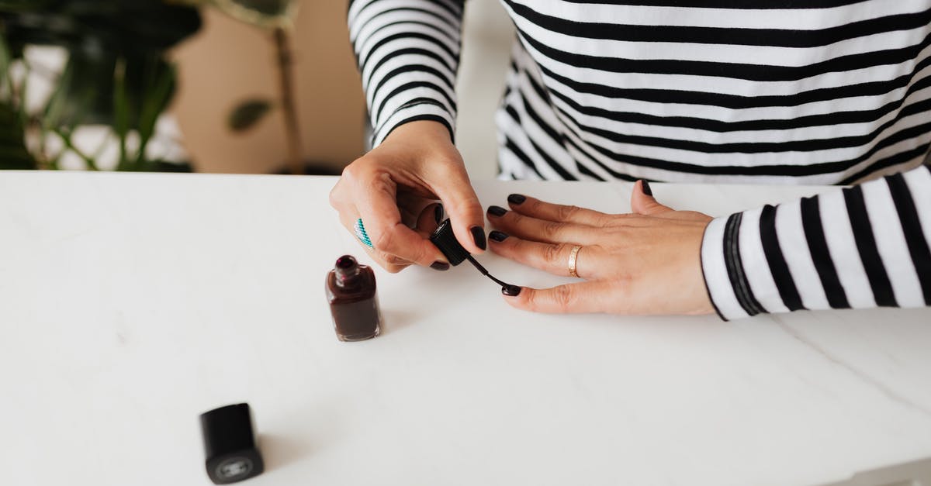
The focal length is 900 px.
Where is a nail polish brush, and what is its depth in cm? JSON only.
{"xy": [464, 255], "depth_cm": 63.3}
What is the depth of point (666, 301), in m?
0.597
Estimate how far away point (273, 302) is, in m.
0.617
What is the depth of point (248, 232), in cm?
66.4
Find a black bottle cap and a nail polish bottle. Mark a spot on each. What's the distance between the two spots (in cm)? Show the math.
Black bottle cap: pixel (230, 444), depth ≈ 51.7 cm
Nail polish bottle: pixel (353, 300), depth ≈ 56.7 cm
Gap across the image ≈ 10.3 cm
Depth gap = 56.7 - 51.7 = 5.0 cm
Distance = √(gap across the image² + depth gap²) = √(10.3² + 5.0²) = 11.4 cm
